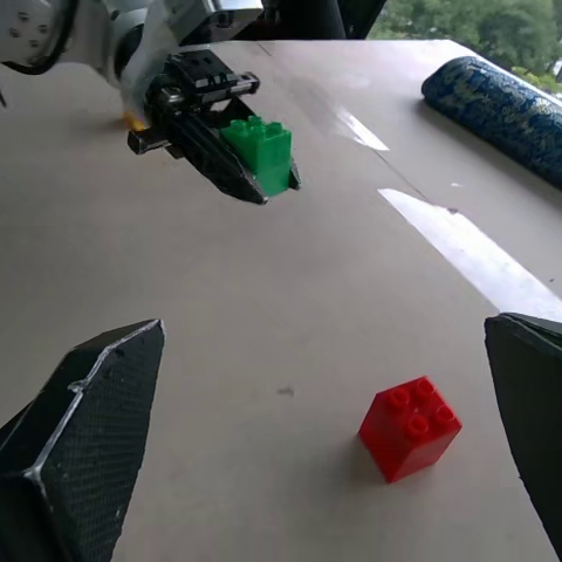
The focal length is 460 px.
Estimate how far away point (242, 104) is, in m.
0.299
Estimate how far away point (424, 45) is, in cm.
86.9
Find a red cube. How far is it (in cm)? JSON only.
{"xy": [410, 427], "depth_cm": 20.8}
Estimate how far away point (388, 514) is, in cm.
21.5
